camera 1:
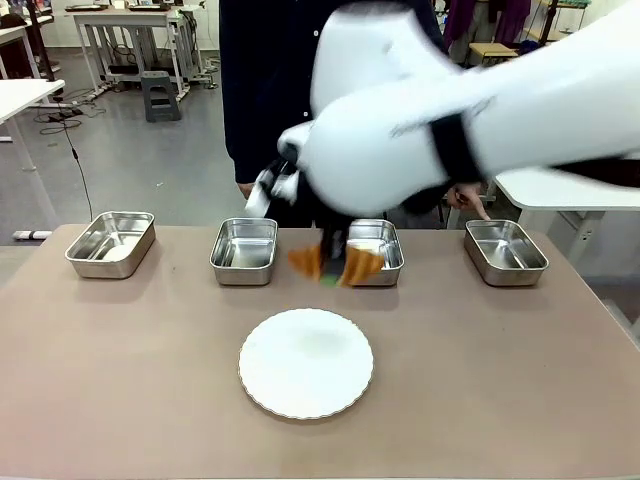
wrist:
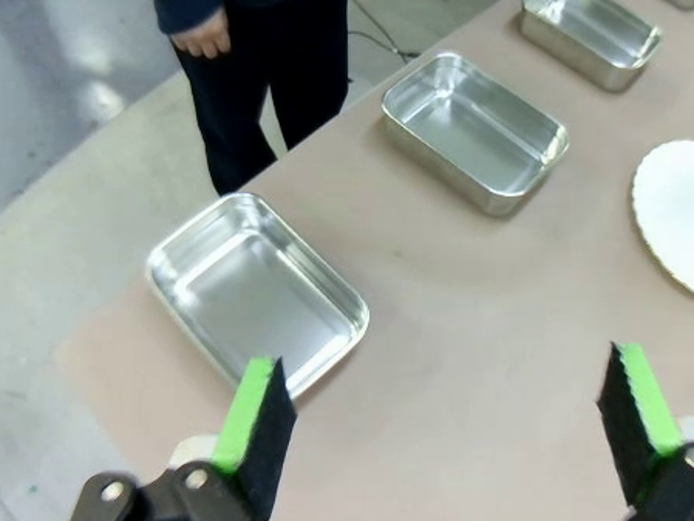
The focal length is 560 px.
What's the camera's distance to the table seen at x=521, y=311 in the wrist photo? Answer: About 51.4 cm.
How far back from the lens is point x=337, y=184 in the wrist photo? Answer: About 57.7 cm.
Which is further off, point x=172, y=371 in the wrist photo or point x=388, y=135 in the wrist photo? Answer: Point x=388, y=135 in the wrist photo.
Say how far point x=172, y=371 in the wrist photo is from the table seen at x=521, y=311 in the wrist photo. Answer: About 33.1 cm.
